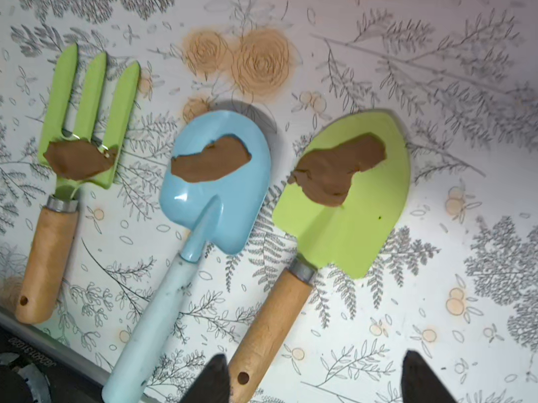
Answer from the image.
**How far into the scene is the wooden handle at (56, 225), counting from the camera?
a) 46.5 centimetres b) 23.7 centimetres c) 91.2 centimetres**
b

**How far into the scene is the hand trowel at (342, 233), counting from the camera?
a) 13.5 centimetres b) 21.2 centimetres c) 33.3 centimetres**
b

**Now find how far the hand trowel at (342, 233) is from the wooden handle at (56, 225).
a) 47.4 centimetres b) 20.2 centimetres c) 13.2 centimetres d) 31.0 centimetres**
b

